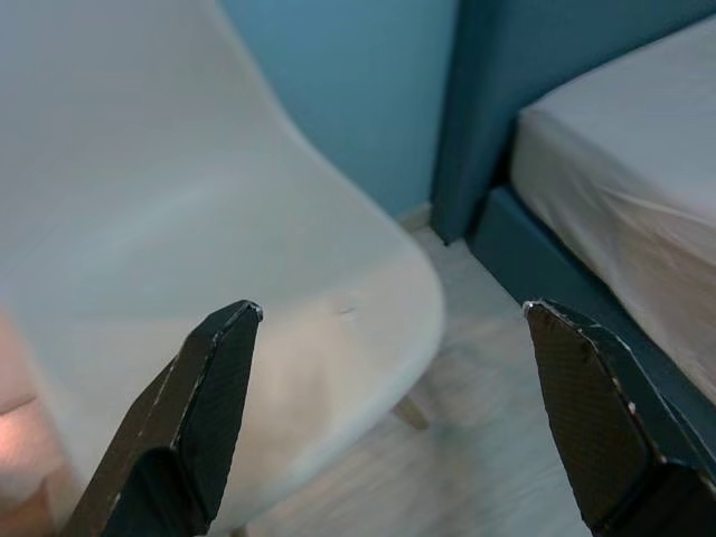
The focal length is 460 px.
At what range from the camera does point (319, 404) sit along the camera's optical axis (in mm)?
419

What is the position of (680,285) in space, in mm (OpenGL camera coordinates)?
(406, -25, -575)

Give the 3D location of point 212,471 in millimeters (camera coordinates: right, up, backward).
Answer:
(-25, -35, -78)

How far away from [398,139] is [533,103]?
23.6 cm

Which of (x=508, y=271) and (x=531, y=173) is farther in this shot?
(x=508, y=271)

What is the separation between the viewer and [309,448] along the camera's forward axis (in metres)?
0.393

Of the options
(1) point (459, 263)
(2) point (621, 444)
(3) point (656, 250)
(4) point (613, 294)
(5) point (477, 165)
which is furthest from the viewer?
(1) point (459, 263)

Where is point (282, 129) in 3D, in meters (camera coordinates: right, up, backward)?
(-0.091, 0.159, -0.530)

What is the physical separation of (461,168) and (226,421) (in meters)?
0.811

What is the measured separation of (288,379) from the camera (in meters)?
0.432

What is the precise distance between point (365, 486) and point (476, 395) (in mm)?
255

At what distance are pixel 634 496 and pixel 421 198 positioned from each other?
0.954 meters

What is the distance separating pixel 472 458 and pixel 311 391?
19.30 inches

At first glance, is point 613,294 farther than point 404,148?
No

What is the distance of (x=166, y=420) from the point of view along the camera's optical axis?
69 mm

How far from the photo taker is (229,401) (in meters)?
0.086

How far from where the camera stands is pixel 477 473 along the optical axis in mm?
782

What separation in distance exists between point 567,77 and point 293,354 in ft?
2.213

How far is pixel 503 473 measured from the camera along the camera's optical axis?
77.9 cm

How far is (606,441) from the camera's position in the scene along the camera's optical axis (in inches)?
2.96

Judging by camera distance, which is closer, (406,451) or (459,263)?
(406,451)

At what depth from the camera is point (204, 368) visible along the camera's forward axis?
0.077m

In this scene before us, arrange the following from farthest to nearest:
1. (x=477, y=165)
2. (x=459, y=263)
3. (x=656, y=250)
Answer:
(x=459, y=263), (x=477, y=165), (x=656, y=250)
